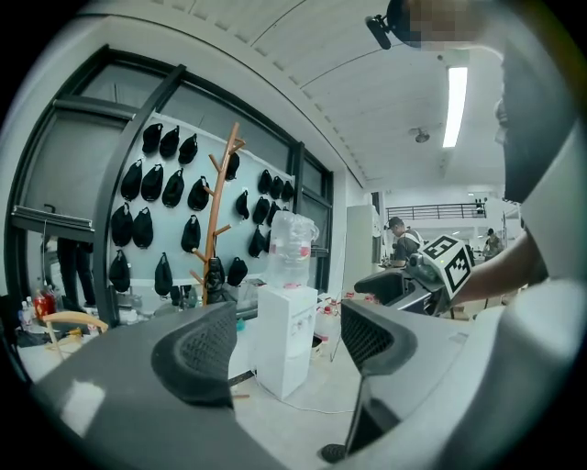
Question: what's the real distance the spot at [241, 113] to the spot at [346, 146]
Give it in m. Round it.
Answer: around 1.8 m

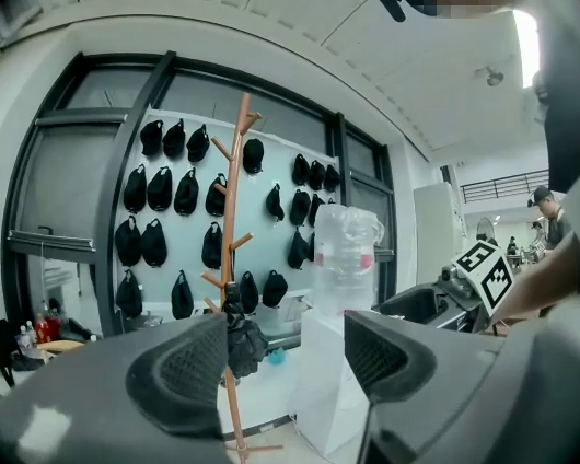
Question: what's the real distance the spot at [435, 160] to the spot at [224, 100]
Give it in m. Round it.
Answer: around 3.6 m

